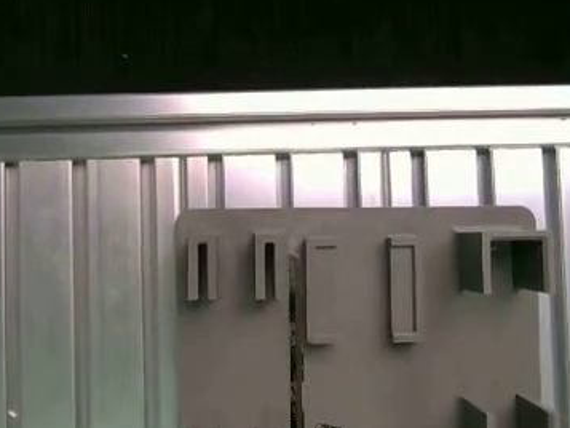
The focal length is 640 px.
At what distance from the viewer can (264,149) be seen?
1.215 feet

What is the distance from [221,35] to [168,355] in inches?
35.06

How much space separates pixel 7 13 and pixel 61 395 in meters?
0.98

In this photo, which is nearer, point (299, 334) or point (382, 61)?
point (299, 334)

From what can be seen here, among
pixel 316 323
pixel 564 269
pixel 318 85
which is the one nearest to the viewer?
pixel 316 323

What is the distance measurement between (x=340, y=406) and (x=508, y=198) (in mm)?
155

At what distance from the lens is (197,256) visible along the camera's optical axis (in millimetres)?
337

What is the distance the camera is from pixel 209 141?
0.37m

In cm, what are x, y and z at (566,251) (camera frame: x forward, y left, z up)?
(38.0, -16.6, -2.2)

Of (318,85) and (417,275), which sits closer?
(417,275)

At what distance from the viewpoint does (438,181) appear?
0.38 m

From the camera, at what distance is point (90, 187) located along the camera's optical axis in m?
0.36

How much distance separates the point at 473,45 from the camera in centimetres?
118.6

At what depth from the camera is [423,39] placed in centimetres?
117.9

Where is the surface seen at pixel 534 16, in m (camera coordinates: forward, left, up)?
(1.200, -0.469, 0.372)

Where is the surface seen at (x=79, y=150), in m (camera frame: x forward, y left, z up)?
(0.362, 0.120, 0.037)

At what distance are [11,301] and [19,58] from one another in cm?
89.8

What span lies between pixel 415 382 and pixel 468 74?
93.1 centimetres

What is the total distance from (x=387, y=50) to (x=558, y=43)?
0.33m

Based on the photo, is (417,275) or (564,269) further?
(564,269)

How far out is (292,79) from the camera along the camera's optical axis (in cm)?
115.6

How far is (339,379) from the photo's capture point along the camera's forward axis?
0.36 meters

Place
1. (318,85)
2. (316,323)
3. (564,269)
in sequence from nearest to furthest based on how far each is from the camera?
(316,323), (564,269), (318,85)
